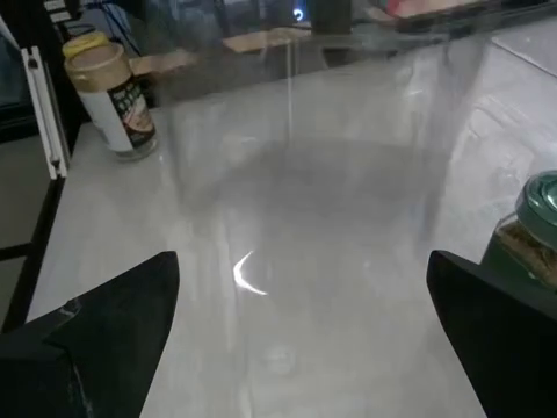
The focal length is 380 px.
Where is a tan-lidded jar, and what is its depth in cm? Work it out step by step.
Position in the image: (99, 71)
Edges: (89, 115), (139, 90)
Size in the image = √((139 − 89)² + (115 − 90)²) = 56 px
True size ≈ 5.7 cm
Distance from the camera = focal length × true size ÷ size in the image = 380 × 5.7 ÷ 56 = 38.7 cm
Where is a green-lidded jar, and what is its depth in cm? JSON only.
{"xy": [555, 242], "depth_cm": 17.7}
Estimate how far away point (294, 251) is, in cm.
31.1
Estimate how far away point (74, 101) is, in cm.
47.6
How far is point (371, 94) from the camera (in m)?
0.462
